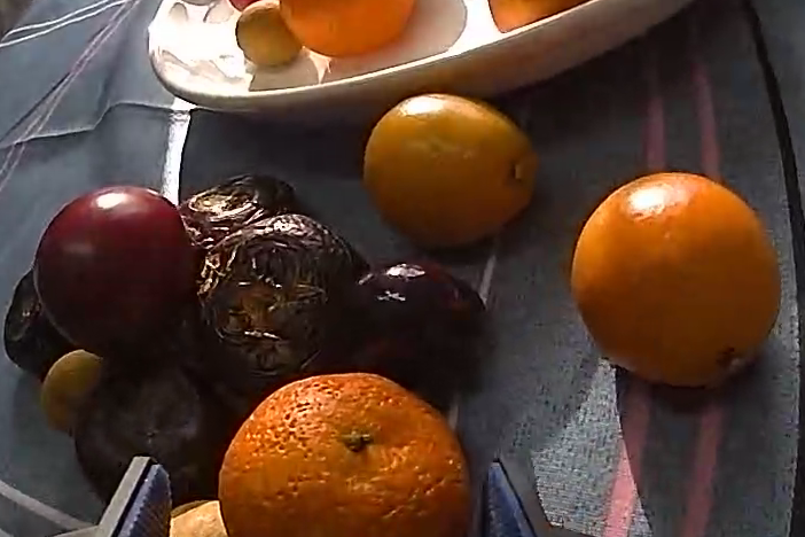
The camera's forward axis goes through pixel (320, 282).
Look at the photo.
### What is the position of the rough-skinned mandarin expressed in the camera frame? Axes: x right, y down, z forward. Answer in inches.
(0.1, 1.2, 4.2)

